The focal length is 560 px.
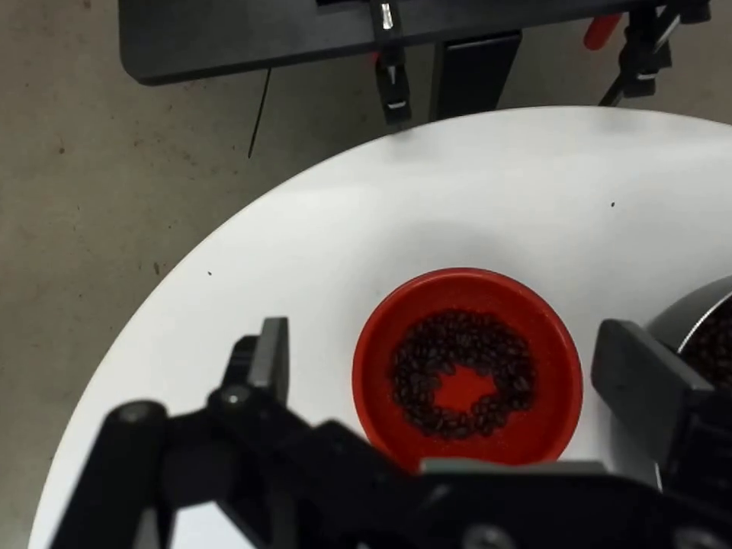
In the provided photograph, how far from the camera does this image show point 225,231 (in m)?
0.503

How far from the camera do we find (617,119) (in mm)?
486

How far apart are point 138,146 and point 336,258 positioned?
41.20 inches

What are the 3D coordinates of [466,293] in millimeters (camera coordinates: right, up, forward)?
(79, -15, 452)

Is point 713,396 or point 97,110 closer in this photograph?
point 713,396

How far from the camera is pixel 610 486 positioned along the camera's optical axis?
0.097 meters

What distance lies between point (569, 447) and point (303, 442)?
42.0 cm

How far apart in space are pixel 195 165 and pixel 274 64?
3.133ft

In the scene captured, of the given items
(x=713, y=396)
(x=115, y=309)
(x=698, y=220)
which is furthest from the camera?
(x=115, y=309)

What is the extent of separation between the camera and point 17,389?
1.287 metres

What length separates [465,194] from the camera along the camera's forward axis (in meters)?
0.488

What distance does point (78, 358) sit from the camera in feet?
4.207

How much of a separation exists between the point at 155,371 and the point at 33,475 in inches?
40.82

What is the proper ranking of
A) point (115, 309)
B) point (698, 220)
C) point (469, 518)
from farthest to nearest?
point (115, 309) > point (698, 220) > point (469, 518)

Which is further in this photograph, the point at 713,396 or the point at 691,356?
the point at 691,356

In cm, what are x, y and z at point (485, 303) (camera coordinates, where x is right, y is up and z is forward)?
(9.6, -2.4, 45.9)

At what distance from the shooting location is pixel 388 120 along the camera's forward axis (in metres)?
0.480

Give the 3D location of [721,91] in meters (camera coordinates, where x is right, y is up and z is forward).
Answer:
(0.748, 0.388, 1.231)

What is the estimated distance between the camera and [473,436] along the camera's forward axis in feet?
1.495

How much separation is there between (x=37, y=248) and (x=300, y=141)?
2.282ft

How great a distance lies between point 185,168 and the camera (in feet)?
4.322

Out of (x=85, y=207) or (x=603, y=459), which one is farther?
(x=85, y=207)

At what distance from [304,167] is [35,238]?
68.9cm
